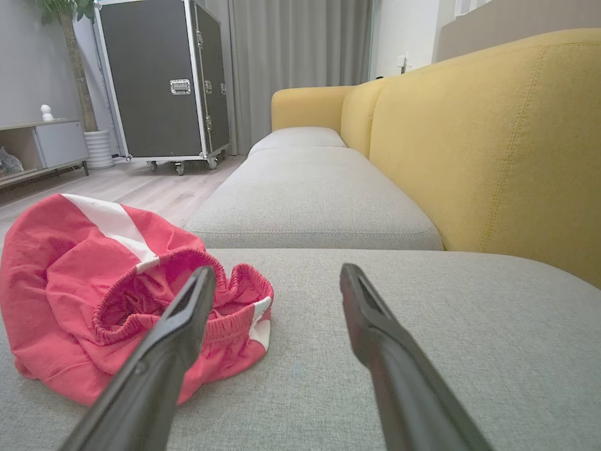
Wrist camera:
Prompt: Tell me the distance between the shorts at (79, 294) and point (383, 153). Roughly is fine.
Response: Roughly 1223 millimetres.

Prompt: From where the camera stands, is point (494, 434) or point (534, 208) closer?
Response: Point (494, 434).

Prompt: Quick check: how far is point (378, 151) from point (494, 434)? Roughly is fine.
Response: Roughly 1296 millimetres.

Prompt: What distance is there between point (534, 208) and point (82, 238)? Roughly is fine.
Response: Roughly 652 millimetres.

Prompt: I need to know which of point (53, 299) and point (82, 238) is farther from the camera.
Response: Point (82, 238).

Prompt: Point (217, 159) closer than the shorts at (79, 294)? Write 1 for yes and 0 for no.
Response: 0

